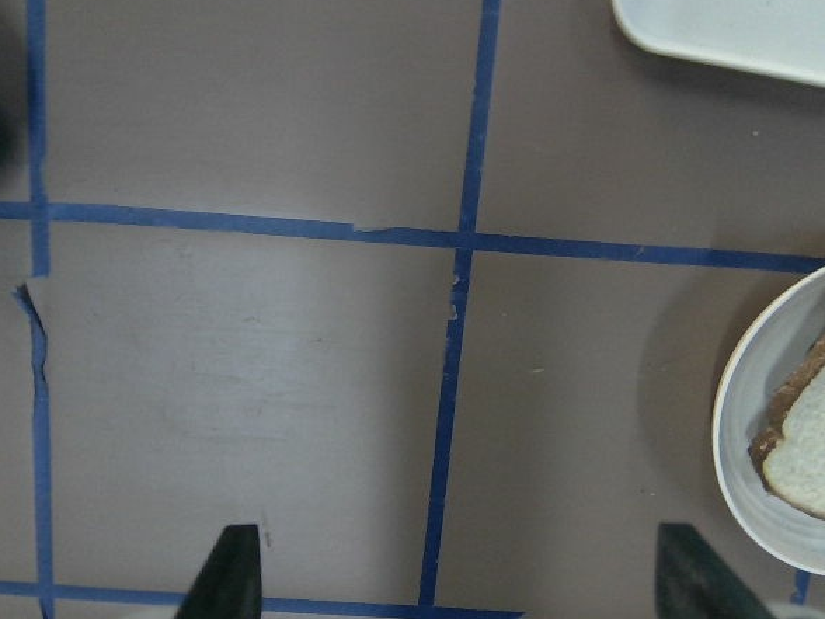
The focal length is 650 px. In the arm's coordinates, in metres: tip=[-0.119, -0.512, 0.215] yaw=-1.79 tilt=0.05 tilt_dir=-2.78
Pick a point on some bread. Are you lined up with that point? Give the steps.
Bread: pixel (799, 452)
Where the gripper would land: (414, 344)
Gap right in the picture ~ 0.214 m
Gap up in the picture ~ -0.062 m
Picture right, in the arm's axes = (cos(yaw), sin(yaw)) = (cos(-1.79), sin(-1.79)) = (-0.217, -0.976)
Picture up, in the arm's axes = (-sin(yaw), cos(yaw)) = (0.976, -0.217)
Move = gap right * picture right + gap up * picture up = 0.214 * (-0.217, -0.976) + (-0.062) * (0.976, -0.217) = (-0.107, -0.195) m
Target = tip + move = (-0.119, -0.512) + (-0.107, -0.195) = (-0.226, -0.707) m
Length of the move = sqrt((-0.107)**2 + (-0.195)**2) = 0.222 m
Lined up (within 0.02 m)? 0.222 >= 0.02, so no
